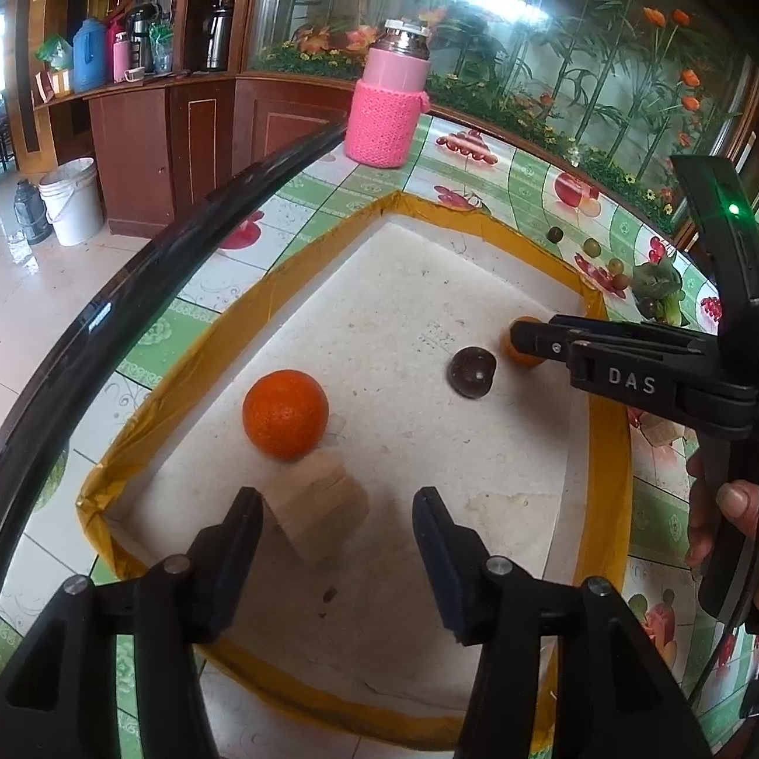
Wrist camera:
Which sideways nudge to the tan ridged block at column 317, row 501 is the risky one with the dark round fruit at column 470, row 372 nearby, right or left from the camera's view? right
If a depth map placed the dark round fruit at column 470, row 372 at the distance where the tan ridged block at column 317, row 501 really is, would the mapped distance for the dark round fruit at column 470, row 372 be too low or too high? too low
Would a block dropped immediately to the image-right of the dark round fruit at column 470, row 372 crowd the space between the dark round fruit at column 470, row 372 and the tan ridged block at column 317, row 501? no
